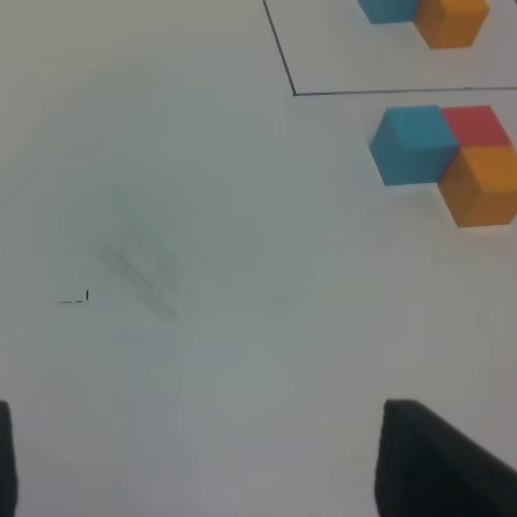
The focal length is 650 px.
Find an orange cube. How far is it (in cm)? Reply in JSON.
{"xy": [448, 24], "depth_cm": 53.5}
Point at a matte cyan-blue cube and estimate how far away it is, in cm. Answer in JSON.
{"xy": [414, 145], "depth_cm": 43.5}
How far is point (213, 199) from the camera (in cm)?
44.1
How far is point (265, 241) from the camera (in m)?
0.422
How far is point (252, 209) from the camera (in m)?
0.438
